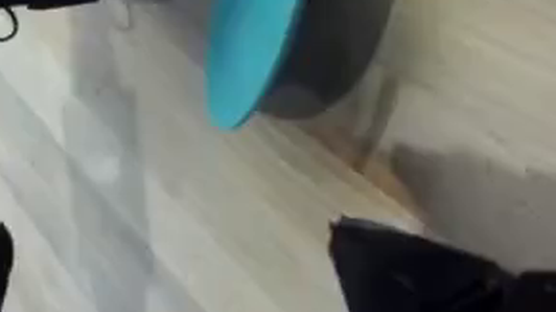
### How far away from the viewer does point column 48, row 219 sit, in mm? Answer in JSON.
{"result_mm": 552}

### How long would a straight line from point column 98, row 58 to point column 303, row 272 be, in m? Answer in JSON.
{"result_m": 0.219}

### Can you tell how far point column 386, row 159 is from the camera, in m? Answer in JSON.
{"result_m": 0.312}

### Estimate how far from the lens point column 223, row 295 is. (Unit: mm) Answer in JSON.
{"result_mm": 401}

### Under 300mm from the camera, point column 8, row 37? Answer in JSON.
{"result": false}

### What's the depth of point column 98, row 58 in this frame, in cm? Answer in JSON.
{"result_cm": 47.2}

